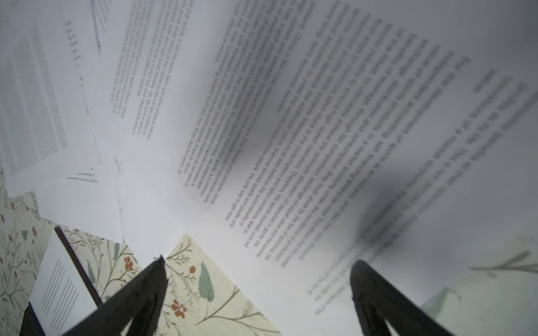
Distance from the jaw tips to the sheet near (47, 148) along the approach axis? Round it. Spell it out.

Seventeen centimetres.

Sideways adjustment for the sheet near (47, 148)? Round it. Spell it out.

Twenty-eight centimetres left.

